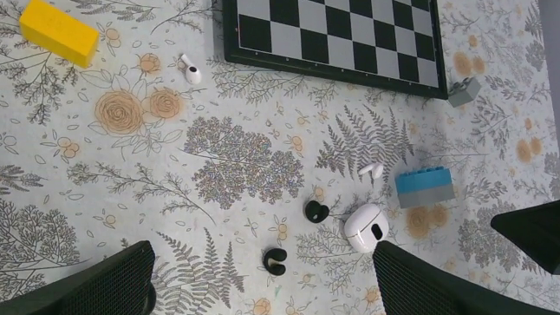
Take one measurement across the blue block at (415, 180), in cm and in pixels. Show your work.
True span ≈ 7.0 cm
Edge pixels: (396, 184), (450, 174)
Span in the image = √((450 − 396)² + (184 − 174)²) = 55 px
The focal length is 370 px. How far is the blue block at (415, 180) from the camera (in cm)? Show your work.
Distance from the camera = focal length × true span / span in the image = 370 × 7.0 / 55 = 47.1 cm
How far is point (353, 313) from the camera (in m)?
0.409
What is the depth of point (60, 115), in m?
0.301
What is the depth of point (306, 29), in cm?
40.3
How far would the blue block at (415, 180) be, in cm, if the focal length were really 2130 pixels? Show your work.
Distance from the camera = focal length × true span / span in the image = 2130 × 7.0 / 55 = 271.1 cm
